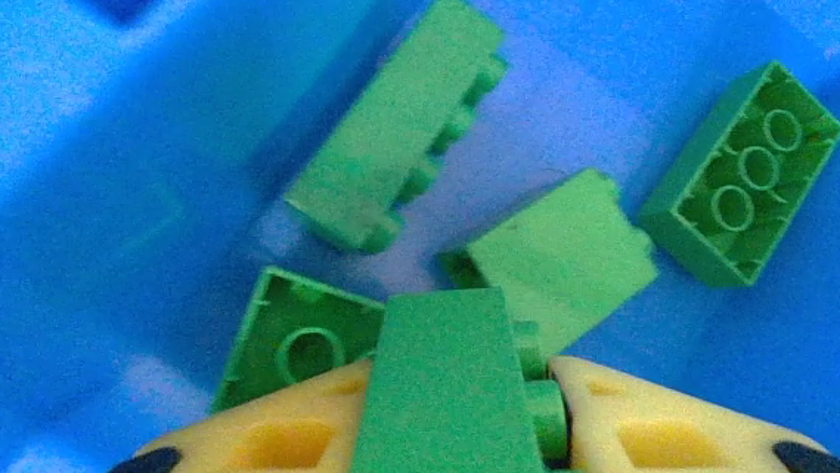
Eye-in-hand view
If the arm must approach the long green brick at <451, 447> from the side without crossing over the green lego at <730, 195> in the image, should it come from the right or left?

left

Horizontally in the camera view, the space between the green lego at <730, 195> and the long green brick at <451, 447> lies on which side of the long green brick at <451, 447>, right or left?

right

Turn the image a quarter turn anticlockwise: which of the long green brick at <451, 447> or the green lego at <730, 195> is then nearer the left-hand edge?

the green lego

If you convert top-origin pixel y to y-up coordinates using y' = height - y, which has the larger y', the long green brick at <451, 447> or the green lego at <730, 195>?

the green lego

